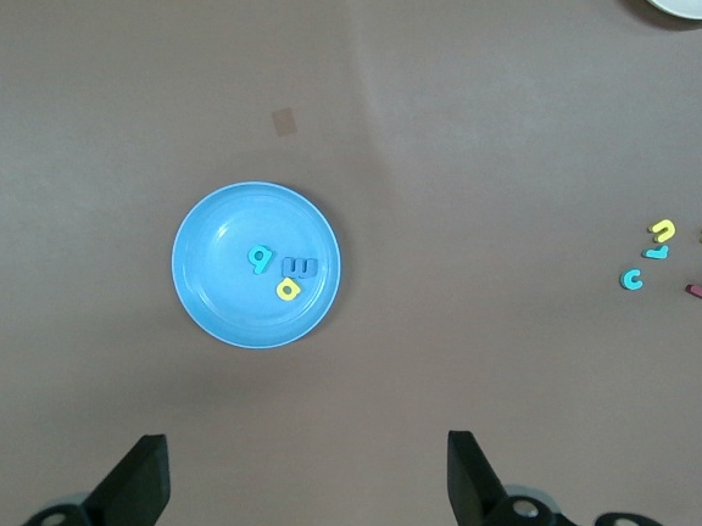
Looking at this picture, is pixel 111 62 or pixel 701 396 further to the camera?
pixel 701 396

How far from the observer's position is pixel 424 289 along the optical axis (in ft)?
1.915

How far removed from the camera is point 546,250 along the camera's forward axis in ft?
1.905

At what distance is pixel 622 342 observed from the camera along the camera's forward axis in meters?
0.599

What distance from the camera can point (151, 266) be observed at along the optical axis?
57.2 cm

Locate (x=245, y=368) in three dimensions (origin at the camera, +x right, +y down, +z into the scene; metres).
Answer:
(-0.133, 0.133, 0.592)

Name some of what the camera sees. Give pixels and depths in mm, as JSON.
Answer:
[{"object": "blue plate", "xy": [219, 302], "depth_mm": 573}]

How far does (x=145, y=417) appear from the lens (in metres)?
0.598

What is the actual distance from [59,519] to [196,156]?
0.503 metres

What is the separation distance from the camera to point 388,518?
62.4cm

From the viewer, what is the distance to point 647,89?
55.8 cm

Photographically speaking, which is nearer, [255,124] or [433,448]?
[255,124]

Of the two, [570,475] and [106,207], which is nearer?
[106,207]

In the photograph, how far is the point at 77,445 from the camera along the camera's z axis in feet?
1.971

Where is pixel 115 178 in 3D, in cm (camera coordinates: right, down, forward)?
(-28.3, -10.1, 55.6)

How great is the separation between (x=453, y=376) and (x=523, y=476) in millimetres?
168

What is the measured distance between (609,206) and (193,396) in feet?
1.862

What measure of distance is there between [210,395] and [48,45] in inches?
18.04
